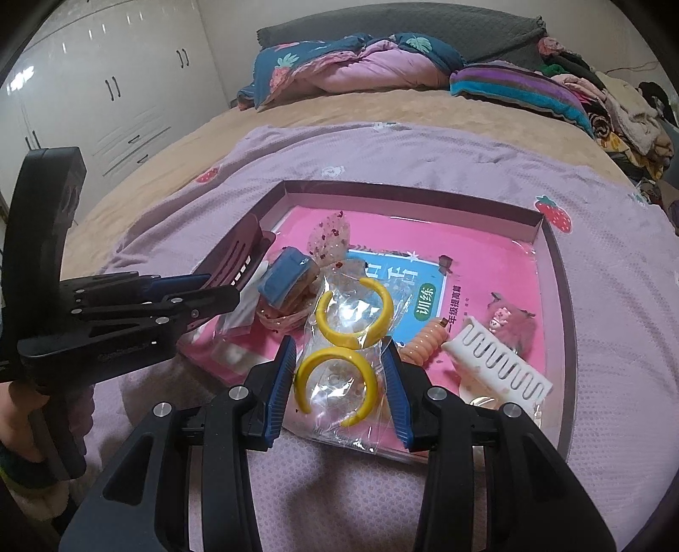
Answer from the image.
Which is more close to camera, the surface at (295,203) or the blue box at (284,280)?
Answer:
The blue box at (284,280)
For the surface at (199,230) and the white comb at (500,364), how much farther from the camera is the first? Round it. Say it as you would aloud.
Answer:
Eight inches
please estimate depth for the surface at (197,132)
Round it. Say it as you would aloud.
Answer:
Forty-two inches
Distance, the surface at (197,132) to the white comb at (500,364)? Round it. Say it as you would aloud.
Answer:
Fifty-nine inches
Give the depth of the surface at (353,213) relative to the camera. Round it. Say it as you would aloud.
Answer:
Eleven inches
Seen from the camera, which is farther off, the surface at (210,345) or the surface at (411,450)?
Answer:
The surface at (210,345)
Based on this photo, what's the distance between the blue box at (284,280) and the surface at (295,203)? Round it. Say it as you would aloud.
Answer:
Seven inches
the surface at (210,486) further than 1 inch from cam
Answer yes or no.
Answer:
Yes
